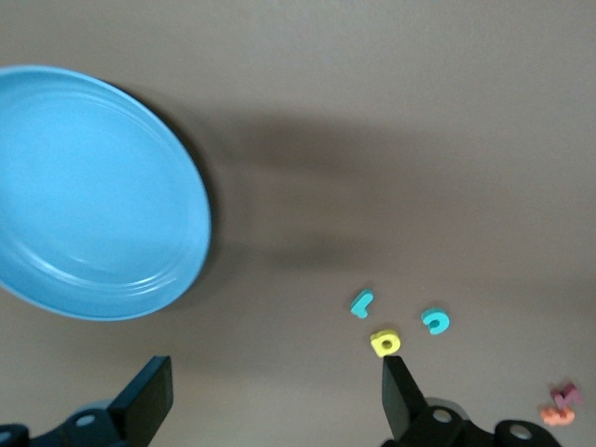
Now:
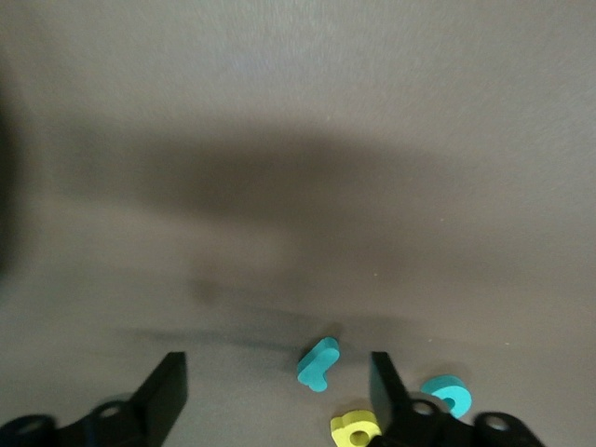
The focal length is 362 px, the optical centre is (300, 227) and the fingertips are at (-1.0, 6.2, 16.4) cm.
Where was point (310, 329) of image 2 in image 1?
[355, 284]
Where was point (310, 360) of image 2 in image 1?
[357, 301]
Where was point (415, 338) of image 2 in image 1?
[414, 286]
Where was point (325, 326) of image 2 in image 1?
[364, 283]
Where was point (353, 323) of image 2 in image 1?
[379, 280]
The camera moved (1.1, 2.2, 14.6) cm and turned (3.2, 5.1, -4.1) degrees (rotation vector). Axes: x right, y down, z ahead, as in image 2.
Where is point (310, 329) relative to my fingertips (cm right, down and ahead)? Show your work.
In image 1: (355, 284)
Lens distortion: small
Corrected for the turn = (355, 284) rotated by (-3.2, -5.1, 4.1) degrees = (318, 307)
Parallax in y = 307 - 329 = -22 px
Pixels from centre = 307 - 227 = 80 px
Depth = (focal length * move down - pixels from centre * move ahead) / parallax = (362 * 2.2 - 80 * 14.6) / (-22) = (796.4 - 1168) / (-22) = -371.6 / (-22) = 16.9 cm
Right of the camera = (x - centre x) * depth / focal length = (310 - 300) * 16.9 / 362 = 0.5 cm
Down from the camera = (y - centre y) * depth / focal length = (329 - 227) * 16.9 / 362 = 4.8 cm
From the fingertips = (right, down, depth) - fingertips = (0.5, 4.8, 16.9) - (-1.0, 6.2, 16.4) = (1.5, -1.4, 0.5) cm
Between the fingers? maybe
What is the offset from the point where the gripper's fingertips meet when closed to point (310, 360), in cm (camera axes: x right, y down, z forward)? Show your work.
In image 1: (357, 301)
Lens distortion: small
Corrected for the turn = (357, 301) rotated by (-3.2, -5.1, 4.1) degrees = (319, 324)
Parallax in y = 324 - 360 = -36 px
Pixels from centre = 324 - 227 = 97 px
Depth = (focal length * move down - pixels from centre * move ahead) / parallax = (362 * 2.2 - 97 * 14.6) / (-36) = (796.4 - 1416.2) / (-36) = -619.8 / (-36) = 17.2 cm
Right of the camera = (x - centre x) * depth / focal length = (310 - 300) * 17.2 / 362 = 0.5 cm
Down from the camera = (y - centre y) * depth / focal length = (360 - 227) * 17.2 / 362 = 6.3 cm
From the fingertips = (right, down, depth) - fingertips = (0.5, 6.3, 17.2) - (-1.0, 6.2, 16.4) = (1.5, 0.1, 0.8) cm
Between the fingers? maybe
